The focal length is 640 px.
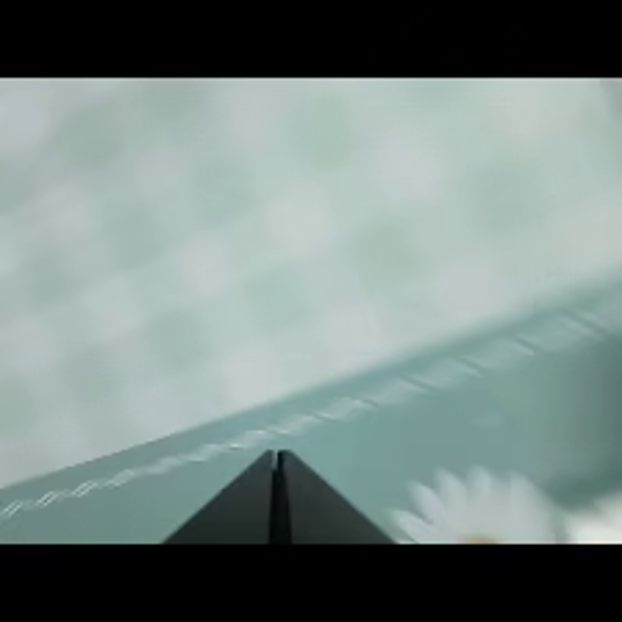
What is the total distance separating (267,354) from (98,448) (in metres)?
0.15

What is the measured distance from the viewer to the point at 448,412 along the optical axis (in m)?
0.41

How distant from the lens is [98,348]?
0.48 metres

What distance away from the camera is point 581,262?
0.38m

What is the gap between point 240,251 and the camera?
44.4 cm

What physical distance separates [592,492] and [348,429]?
0.494ft

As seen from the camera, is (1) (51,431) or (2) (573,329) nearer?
(2) (573,329)

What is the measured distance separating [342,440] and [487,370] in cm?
10.3

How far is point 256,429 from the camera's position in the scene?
0.45 m

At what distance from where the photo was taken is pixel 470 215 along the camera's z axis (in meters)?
0.40

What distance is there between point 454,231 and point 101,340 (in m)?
0.27

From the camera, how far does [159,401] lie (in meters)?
0.47

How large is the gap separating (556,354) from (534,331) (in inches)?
0.72

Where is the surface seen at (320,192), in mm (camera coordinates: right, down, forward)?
(34, -102, 426)

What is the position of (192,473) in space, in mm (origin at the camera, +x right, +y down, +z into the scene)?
(-56, 93, 461)

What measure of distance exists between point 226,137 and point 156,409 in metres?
0.20

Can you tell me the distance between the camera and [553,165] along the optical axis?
1.252 ft

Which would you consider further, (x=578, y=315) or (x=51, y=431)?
(x=51, y=431)

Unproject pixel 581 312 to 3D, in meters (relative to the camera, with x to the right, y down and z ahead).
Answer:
(0.186, -0.020, 0.380)

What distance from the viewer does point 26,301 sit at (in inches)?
19.66
